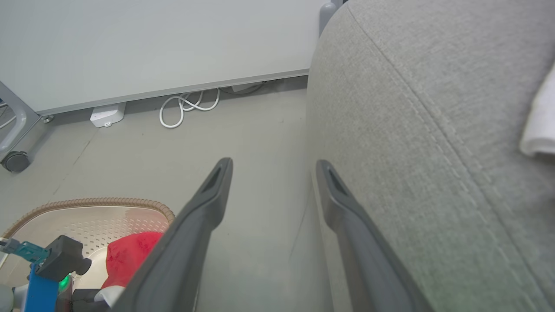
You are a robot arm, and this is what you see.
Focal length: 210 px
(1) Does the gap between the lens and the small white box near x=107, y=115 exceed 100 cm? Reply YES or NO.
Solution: NO
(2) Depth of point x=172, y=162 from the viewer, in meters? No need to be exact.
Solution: 0.55 m
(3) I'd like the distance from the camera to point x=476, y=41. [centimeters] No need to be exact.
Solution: 11 cm
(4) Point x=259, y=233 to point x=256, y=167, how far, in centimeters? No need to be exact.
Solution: 16 cm
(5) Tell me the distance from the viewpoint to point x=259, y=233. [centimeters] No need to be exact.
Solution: 42 cm
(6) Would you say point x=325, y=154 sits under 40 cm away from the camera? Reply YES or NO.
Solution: YES
